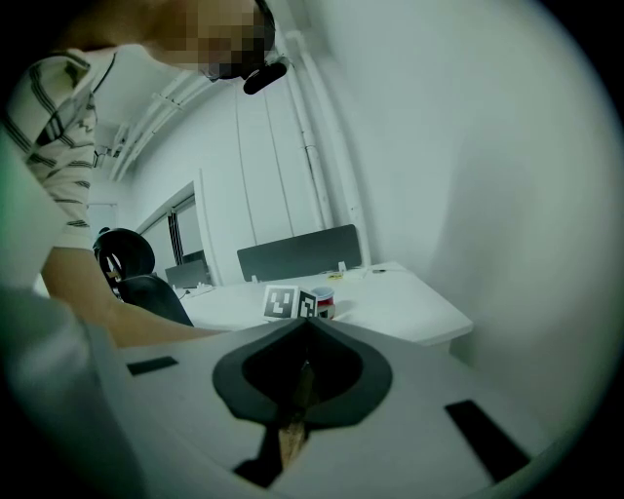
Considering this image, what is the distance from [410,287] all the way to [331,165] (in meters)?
0.82

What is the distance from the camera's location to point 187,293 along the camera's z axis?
87.5 cm

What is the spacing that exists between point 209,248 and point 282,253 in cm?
73.4

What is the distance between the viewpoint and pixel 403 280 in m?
0.52

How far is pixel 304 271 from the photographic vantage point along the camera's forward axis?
0.88m

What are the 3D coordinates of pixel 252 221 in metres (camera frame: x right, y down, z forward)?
(-0.430, -0.187, 1.043)

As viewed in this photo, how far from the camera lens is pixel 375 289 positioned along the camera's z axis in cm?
50.4

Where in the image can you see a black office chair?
(128, 262)

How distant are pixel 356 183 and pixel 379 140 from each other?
35.8 centimetres

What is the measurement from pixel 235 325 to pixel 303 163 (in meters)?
0.91

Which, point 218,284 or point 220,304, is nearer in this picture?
point 220,304

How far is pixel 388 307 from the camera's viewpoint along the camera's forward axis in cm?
37.5

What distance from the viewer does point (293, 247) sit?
34.13 inches

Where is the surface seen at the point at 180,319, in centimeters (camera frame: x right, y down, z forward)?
(-32.7, 18.3, 28.1)

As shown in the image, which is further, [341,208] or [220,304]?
[341,208]

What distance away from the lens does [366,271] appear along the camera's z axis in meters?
0.72

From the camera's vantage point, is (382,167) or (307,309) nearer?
(307,309)

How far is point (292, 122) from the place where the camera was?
823mm
